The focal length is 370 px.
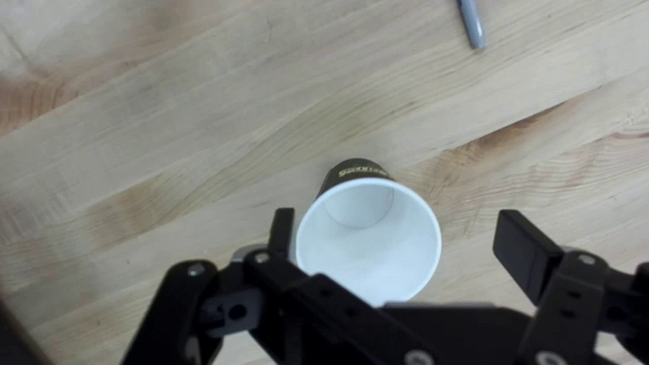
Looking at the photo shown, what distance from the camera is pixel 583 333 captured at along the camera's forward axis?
0.08m

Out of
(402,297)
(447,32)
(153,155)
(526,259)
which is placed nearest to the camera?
(526,259)

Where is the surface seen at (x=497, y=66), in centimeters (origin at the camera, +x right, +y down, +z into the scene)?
(13.5, -9.3, 29.4)

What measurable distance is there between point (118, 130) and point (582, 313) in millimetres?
336

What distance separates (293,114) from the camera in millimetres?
308

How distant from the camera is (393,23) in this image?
0.29 metres

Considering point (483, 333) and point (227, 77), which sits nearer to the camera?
point (483, 333)

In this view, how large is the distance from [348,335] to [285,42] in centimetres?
25.9

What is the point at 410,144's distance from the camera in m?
0.32

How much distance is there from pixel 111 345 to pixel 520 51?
18.53 inches

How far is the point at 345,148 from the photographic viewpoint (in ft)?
1.04

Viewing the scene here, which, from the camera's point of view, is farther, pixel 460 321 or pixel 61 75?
pixel 61 75

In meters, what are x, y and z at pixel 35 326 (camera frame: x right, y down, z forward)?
(-0.295, 0.145, 0.377)

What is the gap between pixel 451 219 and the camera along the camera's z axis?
1.100ft

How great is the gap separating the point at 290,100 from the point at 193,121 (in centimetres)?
8.3

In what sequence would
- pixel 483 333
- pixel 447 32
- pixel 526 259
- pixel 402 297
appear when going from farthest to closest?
pixel 447 32 > pixel 402 297 > pixel 526 259 > pixel 483 333

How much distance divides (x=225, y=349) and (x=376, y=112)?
0.924ft

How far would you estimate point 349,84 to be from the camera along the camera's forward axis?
30.0 centimetres

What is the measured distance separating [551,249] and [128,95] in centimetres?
31.3

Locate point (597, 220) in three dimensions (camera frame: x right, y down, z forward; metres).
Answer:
(0.242, 0.033, 0.334)

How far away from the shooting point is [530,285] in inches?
5.25

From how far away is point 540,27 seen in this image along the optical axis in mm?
285
